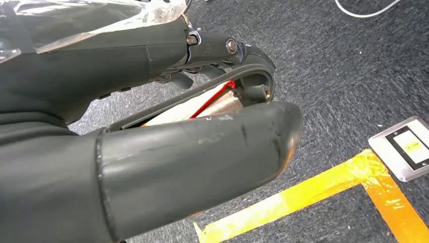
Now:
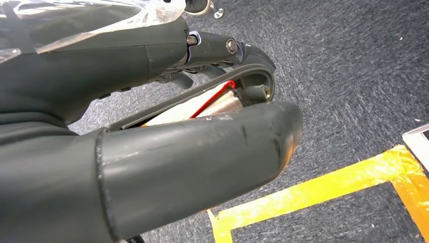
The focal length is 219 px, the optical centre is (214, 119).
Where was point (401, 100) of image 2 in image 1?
[365, 108]
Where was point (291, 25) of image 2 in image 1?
[264, 42]
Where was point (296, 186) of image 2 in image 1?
[277, 195]
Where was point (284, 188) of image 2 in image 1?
[266, 197]
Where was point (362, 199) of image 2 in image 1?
[338, 203]
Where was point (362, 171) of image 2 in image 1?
[336, 176]
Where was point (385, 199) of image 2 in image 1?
[358, 201]
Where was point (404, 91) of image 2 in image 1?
[367, 99]
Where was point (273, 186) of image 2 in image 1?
[256, 196]
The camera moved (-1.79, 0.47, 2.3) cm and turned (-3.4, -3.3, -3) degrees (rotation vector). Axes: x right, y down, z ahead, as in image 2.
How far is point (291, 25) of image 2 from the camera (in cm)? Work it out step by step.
Match in image 1: (264, 42)
Lens distortion: small
Without the rotation = (264, 42) rotated by (3.4, 3.3, 3) degrees = (283, 29)
Disparity in x = 283 - 291 = -8 px, too small to triangulate
Estimated depth ≈ 70.2 cm
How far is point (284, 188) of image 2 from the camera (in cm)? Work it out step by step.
Match in image 1: (266, 197)
Lens distortion: small
Without the rotation = (266, 197) rotated by (3.4, 3.3, 3) degrees = (275, 187)
Disparity in x = 275 - 284 = -9 px, too small to triangulate
Estimated depth ≈ 56.1 cm
